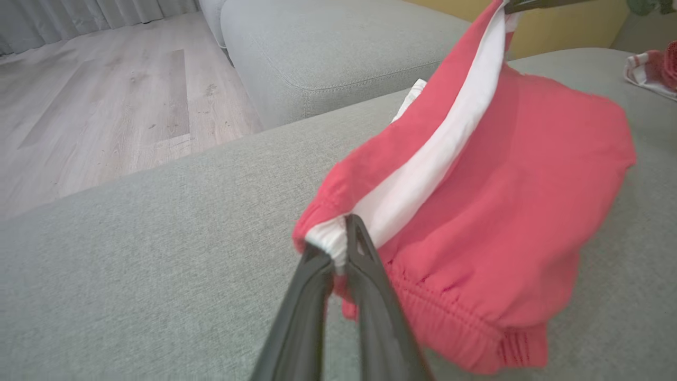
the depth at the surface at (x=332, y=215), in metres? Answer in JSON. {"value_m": 0.100}
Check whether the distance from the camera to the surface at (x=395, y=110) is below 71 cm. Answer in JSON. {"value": true}
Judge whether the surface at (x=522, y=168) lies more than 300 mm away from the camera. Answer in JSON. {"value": false}
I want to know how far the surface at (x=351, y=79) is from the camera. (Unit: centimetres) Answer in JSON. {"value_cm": 45.8}
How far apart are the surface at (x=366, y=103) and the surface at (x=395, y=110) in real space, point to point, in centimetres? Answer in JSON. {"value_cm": 4.9}
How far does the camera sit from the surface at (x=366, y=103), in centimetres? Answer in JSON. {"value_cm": 32.8}
